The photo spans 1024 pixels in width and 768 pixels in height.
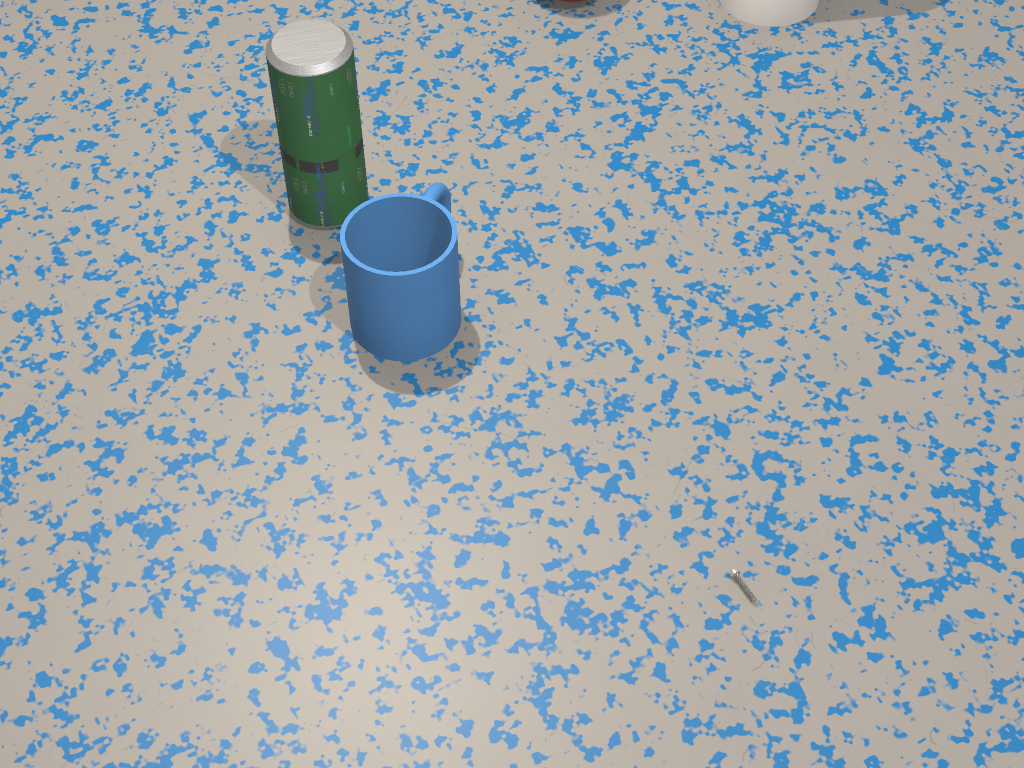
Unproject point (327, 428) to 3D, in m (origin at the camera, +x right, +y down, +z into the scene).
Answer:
(-0.109, 0.026, 0.968)

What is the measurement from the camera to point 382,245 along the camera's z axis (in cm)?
101.5

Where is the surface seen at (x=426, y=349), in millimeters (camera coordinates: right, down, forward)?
(-52, -21, 998)

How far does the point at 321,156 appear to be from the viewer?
1025 millimetres

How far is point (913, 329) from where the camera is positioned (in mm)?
1016

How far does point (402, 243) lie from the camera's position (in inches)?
40.06

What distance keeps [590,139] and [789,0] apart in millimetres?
195

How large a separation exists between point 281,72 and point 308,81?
0.017m

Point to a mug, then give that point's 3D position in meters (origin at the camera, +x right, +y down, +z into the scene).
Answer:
(404, 299), at (-0.063, -0.050, 0.960)

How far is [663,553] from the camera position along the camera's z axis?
909mm

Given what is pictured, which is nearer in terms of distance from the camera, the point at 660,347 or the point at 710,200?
the point at 660,347

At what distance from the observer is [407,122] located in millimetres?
1145

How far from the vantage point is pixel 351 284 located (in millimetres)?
972

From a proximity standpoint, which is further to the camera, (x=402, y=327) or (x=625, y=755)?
(x=402, y=327)

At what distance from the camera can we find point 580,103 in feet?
3.795

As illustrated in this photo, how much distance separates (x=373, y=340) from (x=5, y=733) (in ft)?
1.021

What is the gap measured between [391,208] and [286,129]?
87 millimetres
